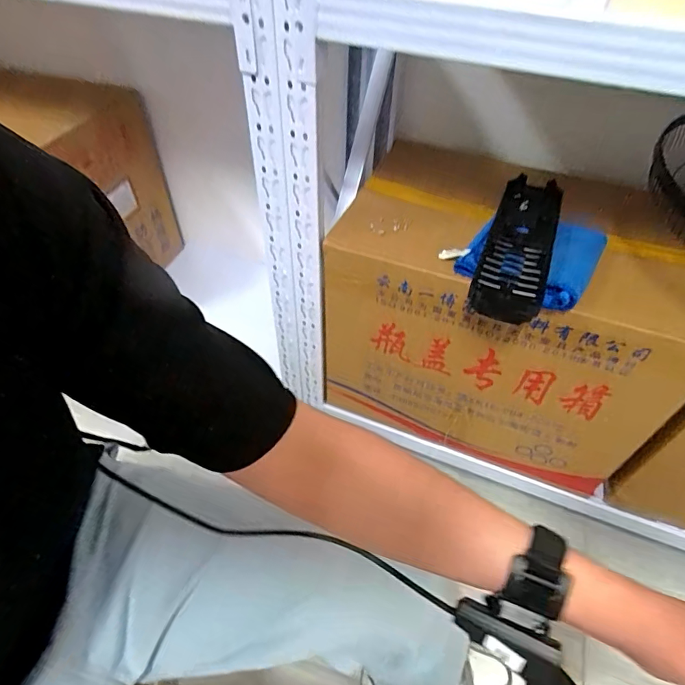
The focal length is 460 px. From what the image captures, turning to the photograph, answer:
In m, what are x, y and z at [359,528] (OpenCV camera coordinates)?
(0.012, 0.131, 0.323)

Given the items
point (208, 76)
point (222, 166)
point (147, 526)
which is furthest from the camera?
point (222, 166)

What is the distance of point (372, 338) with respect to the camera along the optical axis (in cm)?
84.9

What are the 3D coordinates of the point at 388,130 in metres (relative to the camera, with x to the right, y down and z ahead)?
(0.100, -0.465, 1.005)

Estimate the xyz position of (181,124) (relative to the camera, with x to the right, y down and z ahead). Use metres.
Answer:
(-0.448, -0.605, 1.274)

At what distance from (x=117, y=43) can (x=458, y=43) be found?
1.096m

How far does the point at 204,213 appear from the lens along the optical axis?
144.1 cm

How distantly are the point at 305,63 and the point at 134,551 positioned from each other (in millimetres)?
553

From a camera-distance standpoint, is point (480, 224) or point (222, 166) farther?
point (222, 166)

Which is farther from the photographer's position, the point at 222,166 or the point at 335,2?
the point at 222,166

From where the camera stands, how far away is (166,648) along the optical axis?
0.423m

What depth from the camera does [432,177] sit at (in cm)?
103.0

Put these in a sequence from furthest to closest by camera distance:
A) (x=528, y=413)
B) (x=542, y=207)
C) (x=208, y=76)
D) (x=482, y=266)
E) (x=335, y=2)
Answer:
(x=208, y=76), (x=528, y=413), (x=542, y=207), (x=482, y=266), (x=335, y=2)

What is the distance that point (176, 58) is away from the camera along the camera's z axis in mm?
1145

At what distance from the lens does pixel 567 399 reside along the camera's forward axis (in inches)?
29.72

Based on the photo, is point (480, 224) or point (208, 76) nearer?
point (480, 224)

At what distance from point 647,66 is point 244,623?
0.630 metres

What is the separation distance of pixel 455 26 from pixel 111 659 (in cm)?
67.0

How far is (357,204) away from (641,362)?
1.669ft

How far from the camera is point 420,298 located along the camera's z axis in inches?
28.46

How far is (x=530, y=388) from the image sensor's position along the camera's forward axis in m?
0.769

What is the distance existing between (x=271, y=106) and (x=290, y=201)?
0.134 meters

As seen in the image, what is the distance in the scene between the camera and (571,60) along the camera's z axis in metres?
0.443
